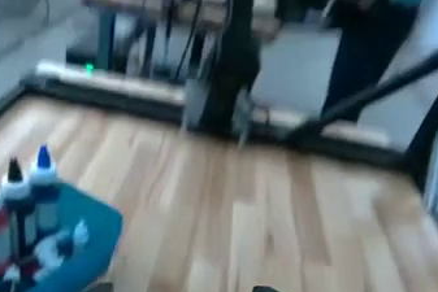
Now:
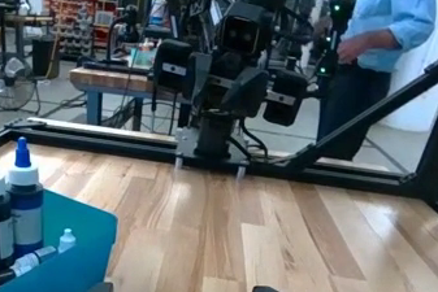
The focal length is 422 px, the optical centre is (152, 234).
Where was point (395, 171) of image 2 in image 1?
[391, 146]
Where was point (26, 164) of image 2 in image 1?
[46, 165]
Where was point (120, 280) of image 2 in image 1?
[123, 259]
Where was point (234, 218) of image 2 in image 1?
[228, 195]
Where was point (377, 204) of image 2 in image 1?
[364, 180]
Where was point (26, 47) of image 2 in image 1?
out of view
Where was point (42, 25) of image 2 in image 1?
out of view
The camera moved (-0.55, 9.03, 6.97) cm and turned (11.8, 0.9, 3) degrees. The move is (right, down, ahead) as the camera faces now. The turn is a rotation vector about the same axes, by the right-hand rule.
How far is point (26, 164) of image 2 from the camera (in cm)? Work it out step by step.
Match in image 1: (46, 165)
Lens distortion: small
With the camera's turn undone = (46, 165) rotated by (-11.8, -0.9, -3) degrees = (39, 258)
Shift in y = 258 − 164 = 94 px
Pixels from centre = 258 − 234 = 24 px
Depth = (focal length × move down − pixels from centre × move ahead) ÷ shift = (422 × 9.03 − 24 × 6.97) ÷ 94 = (3810.66 − 167.28) ÷ 94 = 3643.38 ÷ 94 = 38.8 cm
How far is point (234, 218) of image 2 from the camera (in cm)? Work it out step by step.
Match in image 1: (228, 195)
Lens distortion: small
With the camera's turn undone = (228, 195) rotated by (-11.8, -0.9, -3) degrees = (221, 278)
Shift in y = 278 − 218 = 60 px
Pixels from centre = 278 − 234 = 44 px
Depth = (focal length × move down − pixels from centre × move ahead) ÷ shift = (422 × 9.03 − 44 × 6.97) ÷ 60 = (3810.66 − 306.68) ÷ 60 = 3503.98 ÷ 60 = 58.4 cm
